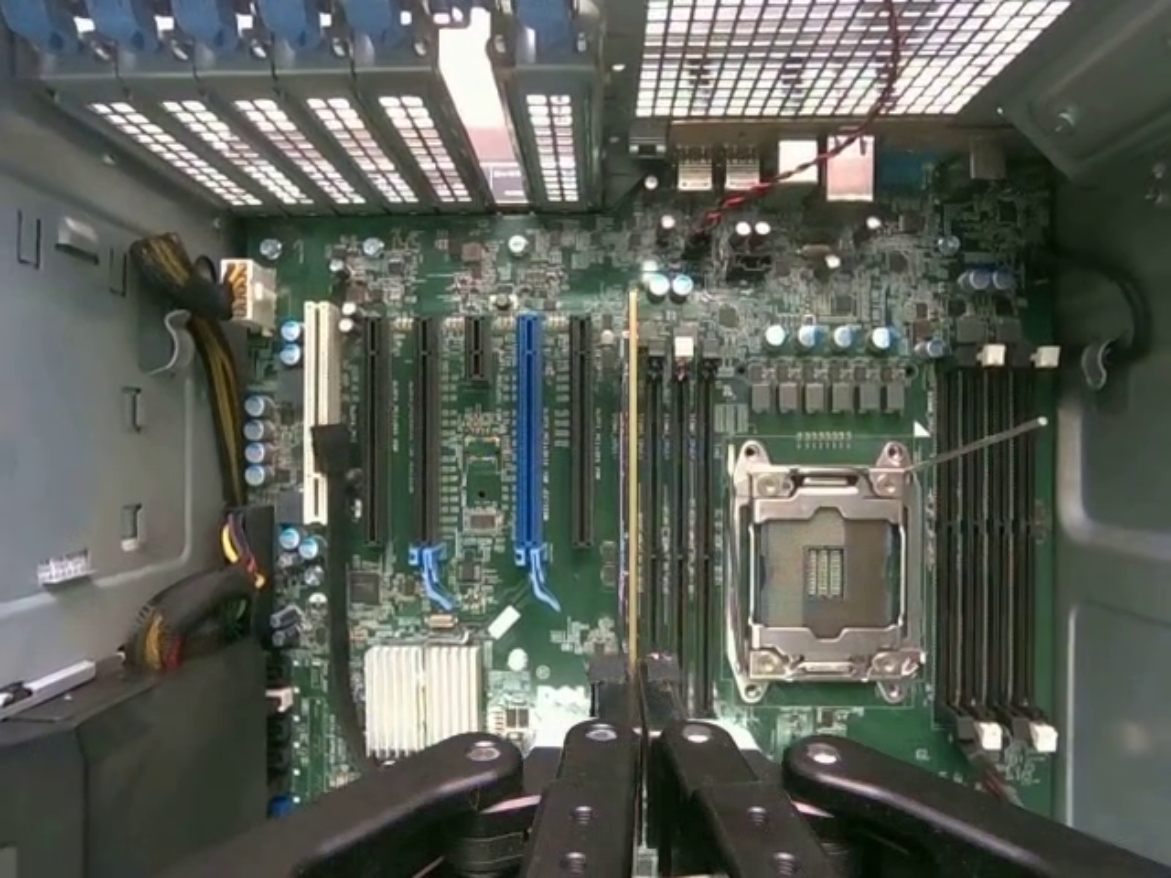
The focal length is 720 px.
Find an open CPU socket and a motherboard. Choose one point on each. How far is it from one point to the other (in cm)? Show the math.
Open CPU socket: pixel (824, 569), depth ≈ 28.2 cm
Motherboard: pixel (478, 496), depth ≈ 28.8 cm
Offset in the image plane ≈ 13.9 cm
Depth offset = 28.8 - 28.2 = 0.6 cm
Straight-line distance = √(offset in the image plane² + depth offset²) = √(13.9² + 0.6²) = 13.9 cm
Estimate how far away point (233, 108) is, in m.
0.199
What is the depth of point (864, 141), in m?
0.256
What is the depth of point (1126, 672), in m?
0.247
